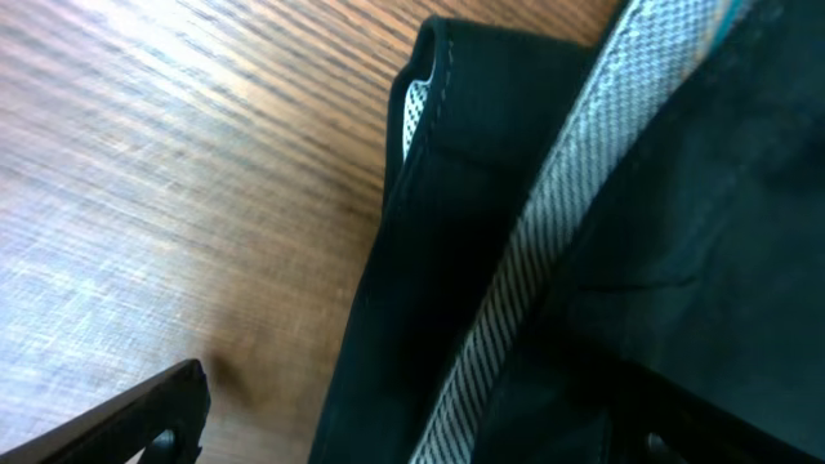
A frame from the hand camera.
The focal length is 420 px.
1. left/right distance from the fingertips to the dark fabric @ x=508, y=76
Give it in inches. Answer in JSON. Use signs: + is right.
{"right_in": 0.8}
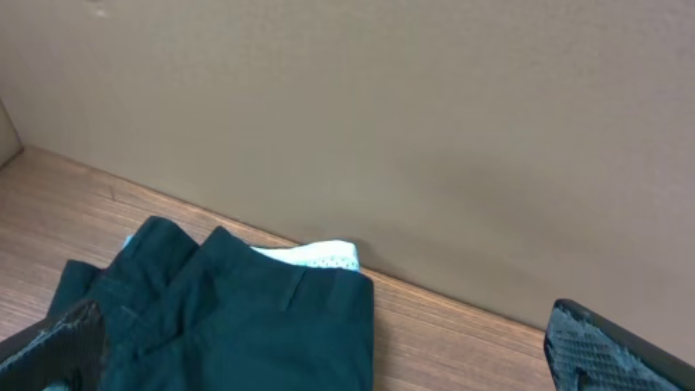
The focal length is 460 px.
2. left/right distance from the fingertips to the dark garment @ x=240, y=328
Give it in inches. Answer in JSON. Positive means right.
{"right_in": -3.2}
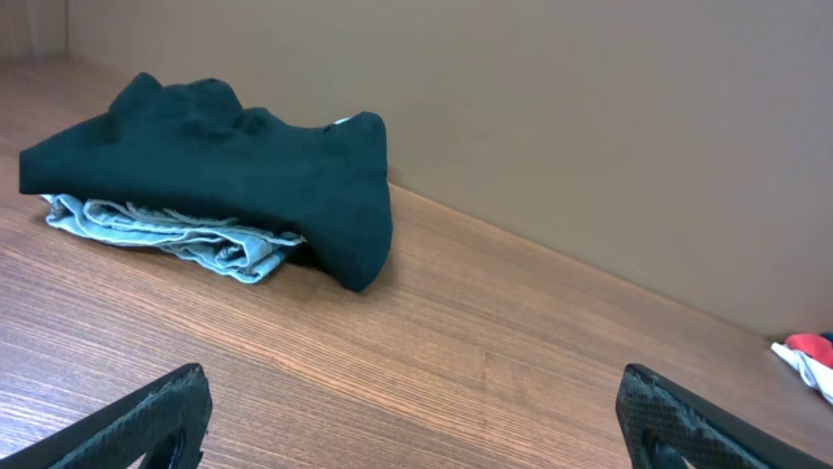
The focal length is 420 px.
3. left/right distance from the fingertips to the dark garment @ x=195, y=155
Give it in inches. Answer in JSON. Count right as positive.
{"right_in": -7.3}
